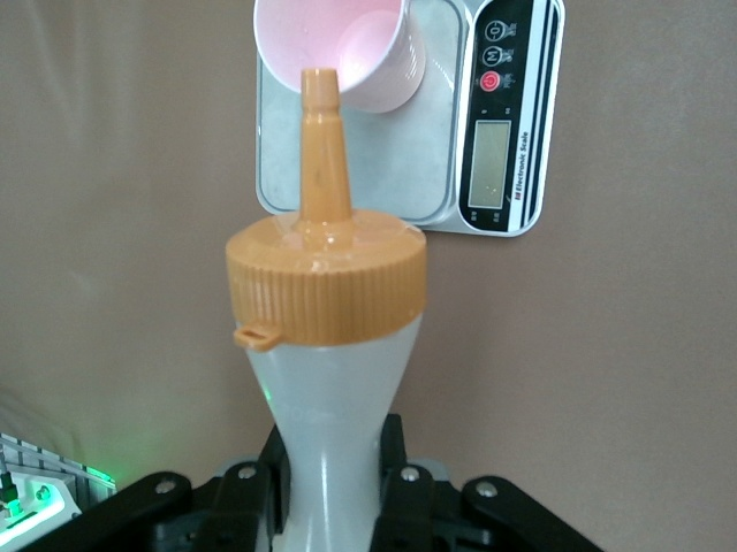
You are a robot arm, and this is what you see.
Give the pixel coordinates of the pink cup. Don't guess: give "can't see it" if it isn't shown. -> (346, 52)
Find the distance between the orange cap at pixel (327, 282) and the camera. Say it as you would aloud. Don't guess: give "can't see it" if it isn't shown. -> ninety-three millimetres
